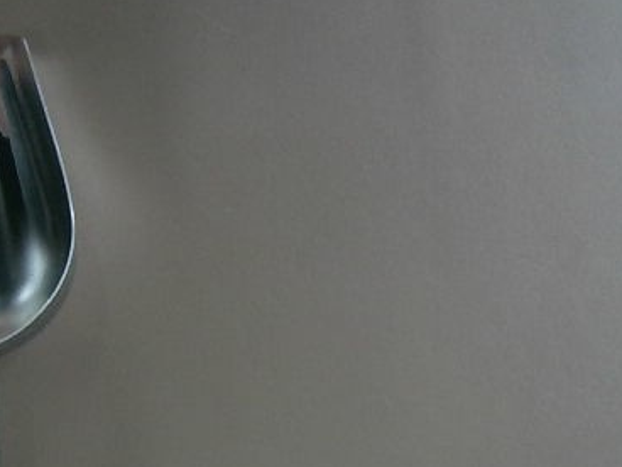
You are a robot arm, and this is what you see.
Measured in 3D, the distance from the surface at x=198, y=90 to the surface at x=191, y=430 is 15.7 cm.
The Euclidean distance from the surface at x=264, y=302 to the surface at x=242, y=217 measures 4.1 cm.
Straight-line distance, the surface at x=516, y=412 to the surface at x=475, y=68: 16.5 cm.
By my estimate, the surface at x=264, y=302 is 36.3 cm from the camera.
The surface at x=191, y=430 appears at a camera distance of 35.5 cm.
The image puts the surface at x=475, y=68 at a depth of 37.8 cm.
The depth of the surface at x=516, y=412 is 36.1 cm.
